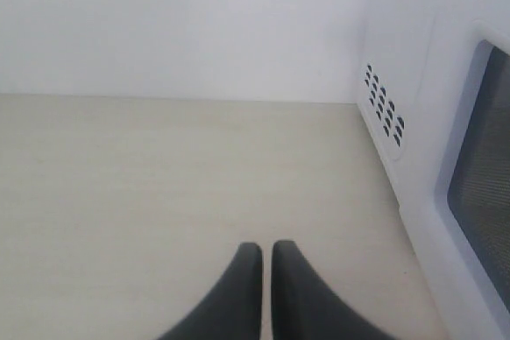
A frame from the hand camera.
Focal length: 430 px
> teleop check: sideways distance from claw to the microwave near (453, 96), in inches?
right: 5.0 inches
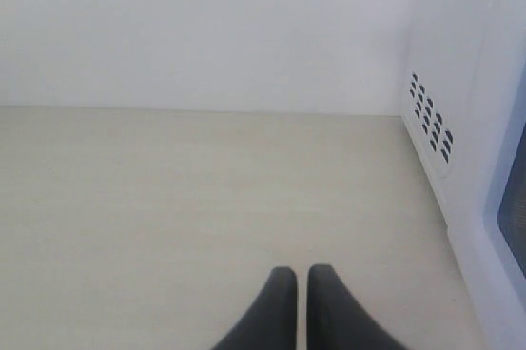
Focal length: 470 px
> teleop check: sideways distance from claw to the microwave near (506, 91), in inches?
right: 5.0 inches
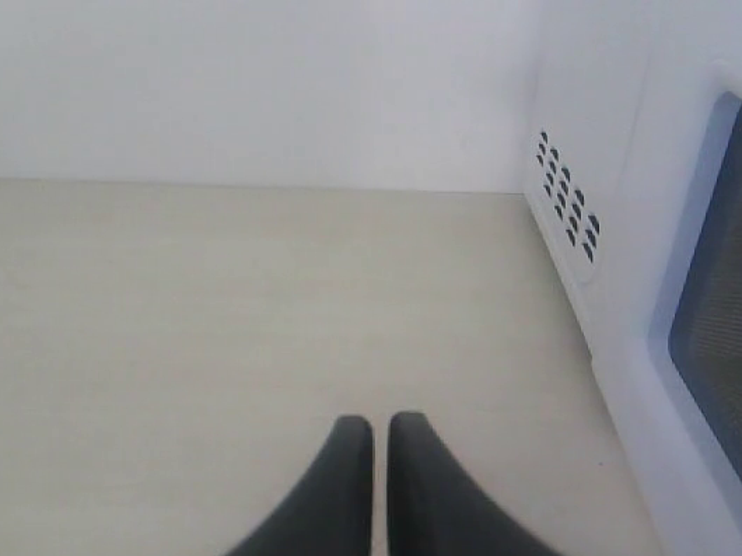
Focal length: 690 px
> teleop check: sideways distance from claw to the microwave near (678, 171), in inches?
right: 5.0 inches
